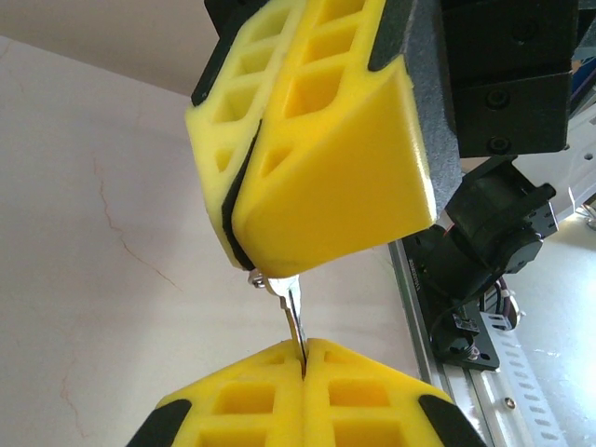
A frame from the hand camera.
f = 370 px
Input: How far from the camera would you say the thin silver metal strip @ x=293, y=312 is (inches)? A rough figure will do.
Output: 3 in
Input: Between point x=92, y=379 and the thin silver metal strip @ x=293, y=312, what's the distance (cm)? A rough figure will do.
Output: 21 cm
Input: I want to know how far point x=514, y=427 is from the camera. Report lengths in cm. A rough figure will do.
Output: 31 cm
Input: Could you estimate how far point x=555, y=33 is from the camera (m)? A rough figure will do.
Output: 0.09 m
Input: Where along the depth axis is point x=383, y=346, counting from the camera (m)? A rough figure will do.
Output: 0.33 m
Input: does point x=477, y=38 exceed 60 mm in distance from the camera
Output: yes
